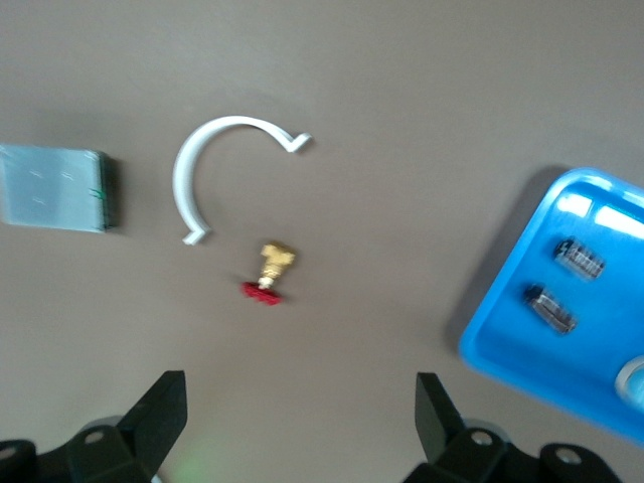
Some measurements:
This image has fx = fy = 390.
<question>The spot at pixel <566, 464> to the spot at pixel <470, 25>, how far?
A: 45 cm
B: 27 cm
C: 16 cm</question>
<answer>A</answer>
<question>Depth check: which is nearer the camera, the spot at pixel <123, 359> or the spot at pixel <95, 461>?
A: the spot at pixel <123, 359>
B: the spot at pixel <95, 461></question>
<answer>B</answer>
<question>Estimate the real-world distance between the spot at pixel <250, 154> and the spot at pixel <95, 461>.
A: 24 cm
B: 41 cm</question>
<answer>B</answer>
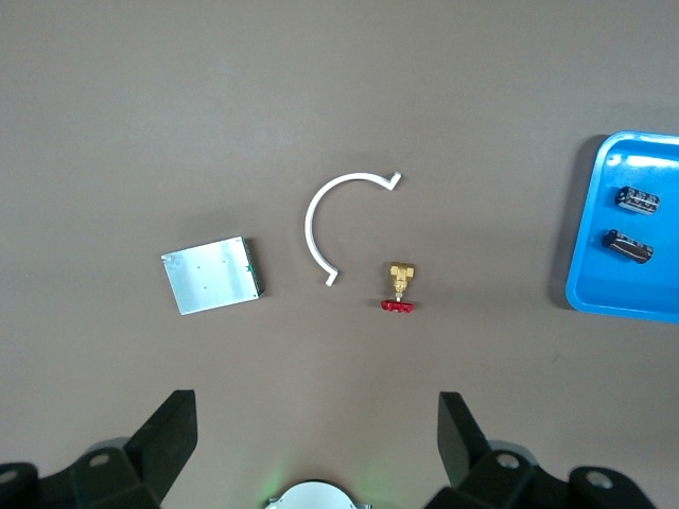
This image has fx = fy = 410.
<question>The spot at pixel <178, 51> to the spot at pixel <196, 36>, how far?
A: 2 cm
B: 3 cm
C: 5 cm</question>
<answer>B</answer>
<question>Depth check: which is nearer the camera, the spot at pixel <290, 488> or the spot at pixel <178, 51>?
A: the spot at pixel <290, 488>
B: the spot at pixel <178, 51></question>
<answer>B</answer>
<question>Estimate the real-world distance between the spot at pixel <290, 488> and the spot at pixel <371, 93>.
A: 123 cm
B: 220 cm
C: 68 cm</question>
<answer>C</answer>
